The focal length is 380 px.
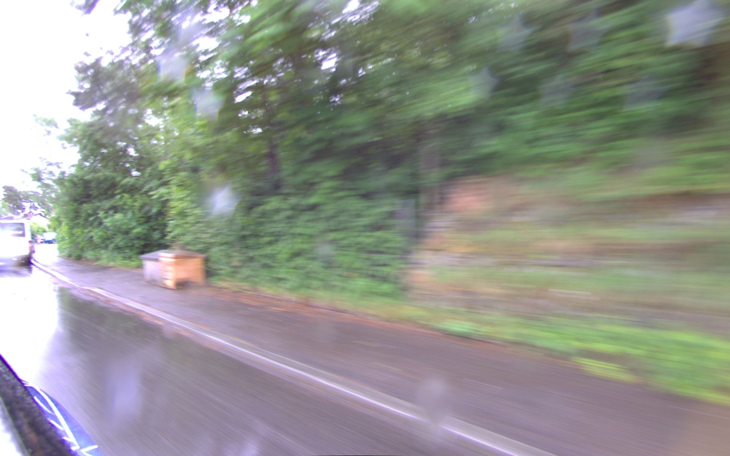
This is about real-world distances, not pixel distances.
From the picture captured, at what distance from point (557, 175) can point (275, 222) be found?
5316mm

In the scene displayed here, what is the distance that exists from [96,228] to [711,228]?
18.4m

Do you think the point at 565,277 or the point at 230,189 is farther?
the point at 230,189

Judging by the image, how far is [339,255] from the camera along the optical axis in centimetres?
672

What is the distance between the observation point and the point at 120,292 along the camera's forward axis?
8780mm

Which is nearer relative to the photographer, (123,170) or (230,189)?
(230,189)

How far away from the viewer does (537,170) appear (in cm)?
509

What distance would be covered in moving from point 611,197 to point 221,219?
8.32m

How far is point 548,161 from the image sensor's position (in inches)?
196

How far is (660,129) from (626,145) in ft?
1.19

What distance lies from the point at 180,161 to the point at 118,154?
326 centimetres

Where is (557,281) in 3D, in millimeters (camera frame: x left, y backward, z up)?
(-2213, -4229, -592)

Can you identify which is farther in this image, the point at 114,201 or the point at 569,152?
the point at 114,201

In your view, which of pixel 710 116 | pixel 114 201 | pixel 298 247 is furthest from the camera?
pixel 114 201

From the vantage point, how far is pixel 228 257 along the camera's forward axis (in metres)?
9.27

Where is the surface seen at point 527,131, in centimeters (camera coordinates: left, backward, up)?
(-232, -523, 127)

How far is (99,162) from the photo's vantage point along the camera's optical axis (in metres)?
15.2

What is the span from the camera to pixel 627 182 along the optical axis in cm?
419

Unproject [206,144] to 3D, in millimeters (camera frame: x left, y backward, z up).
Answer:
(4117, -10231, 2158)

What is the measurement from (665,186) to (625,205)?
1.25ft

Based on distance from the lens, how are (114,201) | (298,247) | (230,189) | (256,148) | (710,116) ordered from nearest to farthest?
(710,116), (298,247), (256,148), (230,189), (114,201)

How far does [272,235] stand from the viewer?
8.07m

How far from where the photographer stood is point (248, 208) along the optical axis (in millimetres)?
8785
